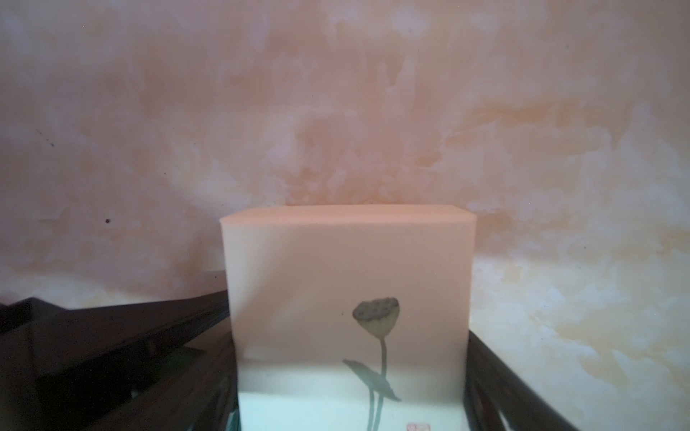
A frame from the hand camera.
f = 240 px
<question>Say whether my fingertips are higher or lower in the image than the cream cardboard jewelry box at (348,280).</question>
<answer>Lower.</answer>
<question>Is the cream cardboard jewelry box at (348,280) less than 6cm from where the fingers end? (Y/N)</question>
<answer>Y.</answer>
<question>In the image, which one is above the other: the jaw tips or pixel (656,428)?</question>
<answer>The jaw tips.</answer>
